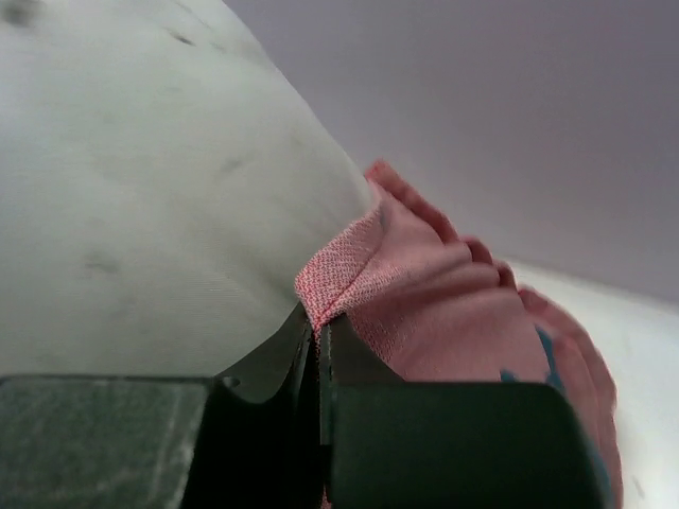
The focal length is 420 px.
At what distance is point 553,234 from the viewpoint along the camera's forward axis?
536 mm

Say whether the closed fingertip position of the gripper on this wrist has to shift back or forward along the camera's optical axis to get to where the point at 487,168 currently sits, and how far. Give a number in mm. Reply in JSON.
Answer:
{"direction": "forward", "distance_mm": 369}

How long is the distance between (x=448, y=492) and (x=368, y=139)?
62.8 cm

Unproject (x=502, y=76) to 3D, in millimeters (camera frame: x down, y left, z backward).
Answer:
(-182, -160, -407)

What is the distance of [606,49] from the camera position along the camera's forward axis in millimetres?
331

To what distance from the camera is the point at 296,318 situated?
0.387 feet

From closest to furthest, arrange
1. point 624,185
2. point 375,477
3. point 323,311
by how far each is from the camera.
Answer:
point 375,477 → point 323,311 → point 624,185

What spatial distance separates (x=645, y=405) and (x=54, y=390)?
573mm

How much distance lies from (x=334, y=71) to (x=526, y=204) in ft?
1.000

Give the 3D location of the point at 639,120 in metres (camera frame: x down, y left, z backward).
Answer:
(-0.122, -0.261, -0.357)

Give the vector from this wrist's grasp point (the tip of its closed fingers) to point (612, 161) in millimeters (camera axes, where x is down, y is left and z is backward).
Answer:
(-114, -275, -255)

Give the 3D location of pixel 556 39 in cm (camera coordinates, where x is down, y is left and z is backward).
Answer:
(-18.8, -18.4, -34.9)

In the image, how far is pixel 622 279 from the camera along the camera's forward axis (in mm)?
522

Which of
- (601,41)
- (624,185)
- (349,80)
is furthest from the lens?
(349,80)

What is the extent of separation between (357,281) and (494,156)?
42.5cm

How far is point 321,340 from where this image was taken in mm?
103

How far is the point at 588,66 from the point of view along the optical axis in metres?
0.350

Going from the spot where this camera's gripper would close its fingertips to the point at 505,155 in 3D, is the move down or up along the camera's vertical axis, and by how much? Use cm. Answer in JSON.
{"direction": "up", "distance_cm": 14.0}

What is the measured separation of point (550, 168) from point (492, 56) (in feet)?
0.462

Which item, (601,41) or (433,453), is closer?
(433,453)

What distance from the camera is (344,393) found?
33mm

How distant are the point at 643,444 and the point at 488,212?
32.2 centimetres

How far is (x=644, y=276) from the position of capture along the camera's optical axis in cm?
49.4

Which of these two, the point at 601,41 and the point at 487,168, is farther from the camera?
the point at 487,168

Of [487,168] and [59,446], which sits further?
[487,168]

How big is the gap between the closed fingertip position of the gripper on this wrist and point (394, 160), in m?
0.512

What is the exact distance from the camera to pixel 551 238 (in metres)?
0.545
